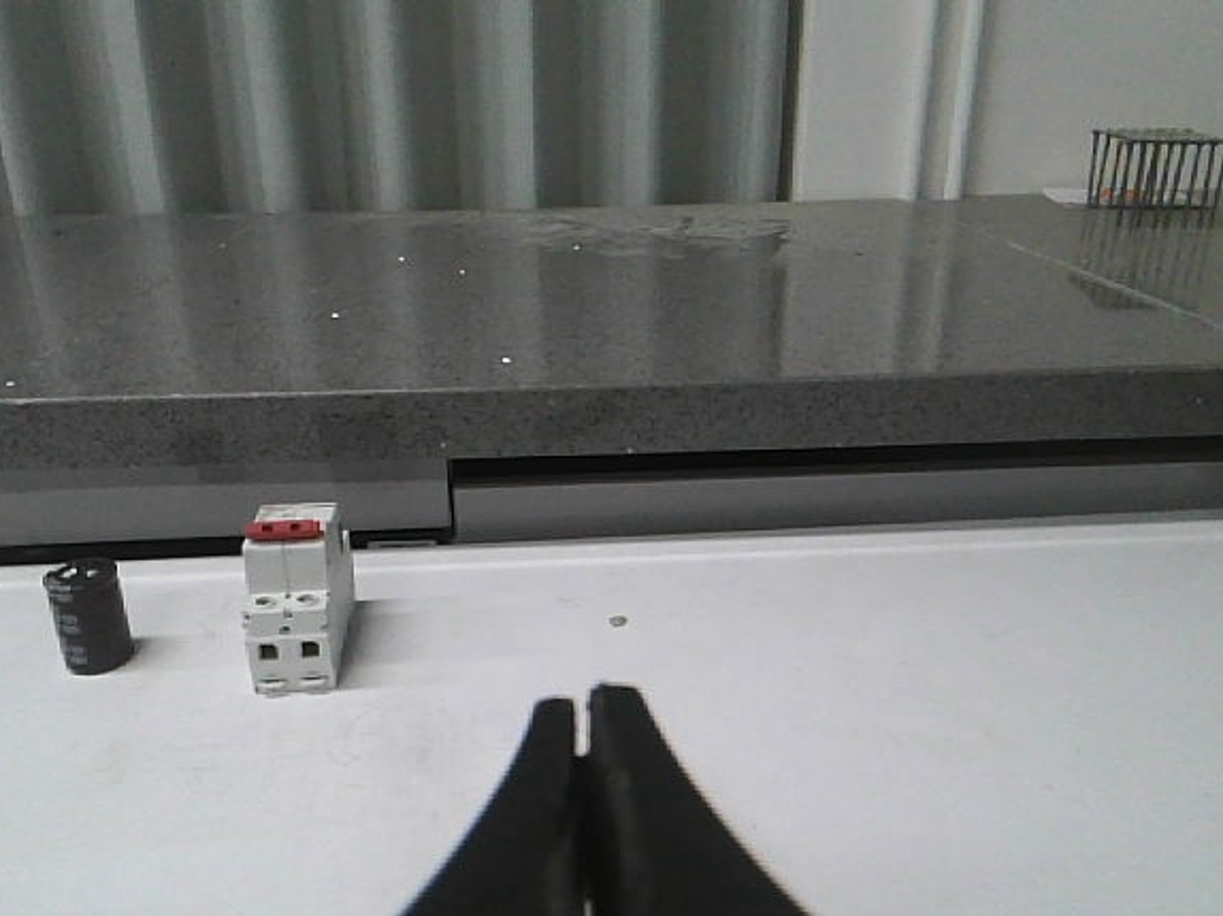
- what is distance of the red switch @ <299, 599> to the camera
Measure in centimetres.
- 45.6 centimetres
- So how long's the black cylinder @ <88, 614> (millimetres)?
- 52 millimetres
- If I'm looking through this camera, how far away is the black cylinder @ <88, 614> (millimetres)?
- 470 millimetres
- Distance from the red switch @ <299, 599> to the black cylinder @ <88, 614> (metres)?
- 0.098 metres
